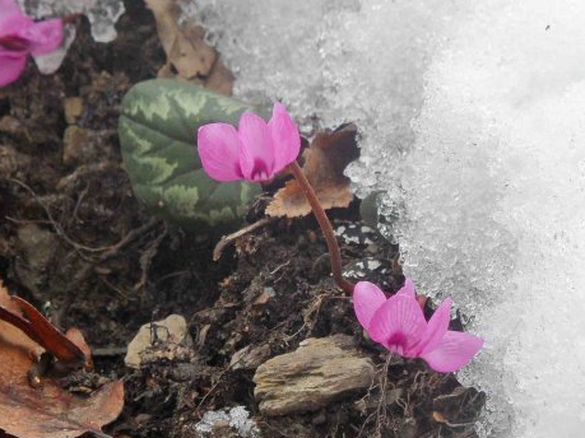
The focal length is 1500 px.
1. Along the viewing direction, how far away is the flower stem at <323, 227>? A rough figure will do.
296 millimetres
2. Along the viewing direction, how far away is the green leaf at <176, 153>? A rough figure will do.
329 millimetres
3. Along the viewing direction, how far away is the spot at pixel <349, 408>? A rough figure will do.
291 millimetres
4. Along the viewing direction, how far away is the spot at pixel <479, 171>? A rough figure will do.
297 millimetres
5. Along the viewing direction, how far away is the spot at pixel <509, 335>? A rough figure will do.
284 millimetres
6. Along the viewing direction, how far away is the spot at pixel <278, 254>? A rough figure will do.
315 millimetres
7. How far is the green leaf at <176, 153> to the flower stem at <323, 227>? A rough figure will do.
47 millimetres
